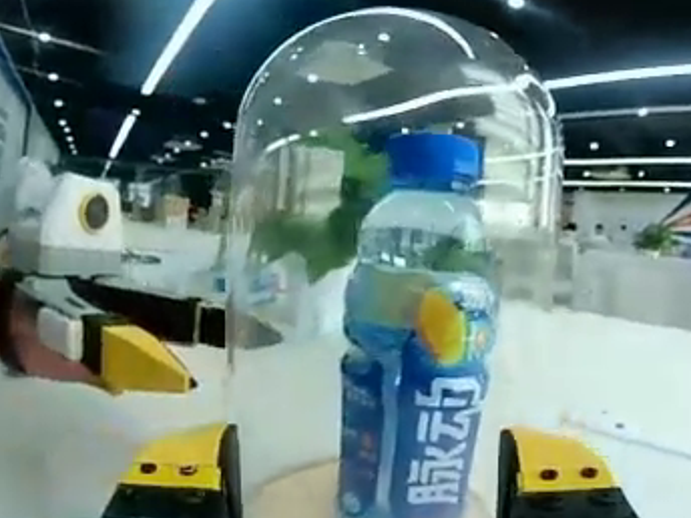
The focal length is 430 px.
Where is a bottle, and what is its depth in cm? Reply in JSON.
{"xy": [422, 294], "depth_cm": 16.3}
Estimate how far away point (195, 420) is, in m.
0.329
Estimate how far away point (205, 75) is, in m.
4.461
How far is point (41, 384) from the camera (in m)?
0.308
